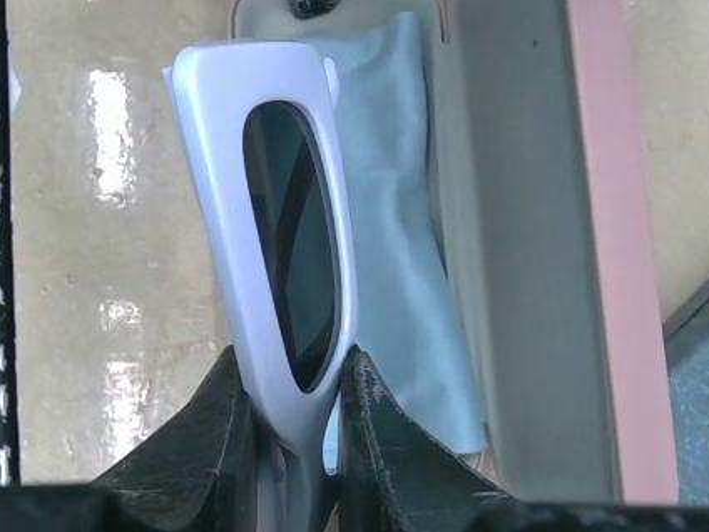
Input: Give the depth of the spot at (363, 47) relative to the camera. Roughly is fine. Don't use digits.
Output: nine inches
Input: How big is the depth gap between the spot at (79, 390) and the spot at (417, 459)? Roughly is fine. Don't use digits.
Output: six inches
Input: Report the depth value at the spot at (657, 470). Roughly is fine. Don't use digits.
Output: six inches
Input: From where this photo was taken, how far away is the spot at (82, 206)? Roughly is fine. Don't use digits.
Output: nine inches
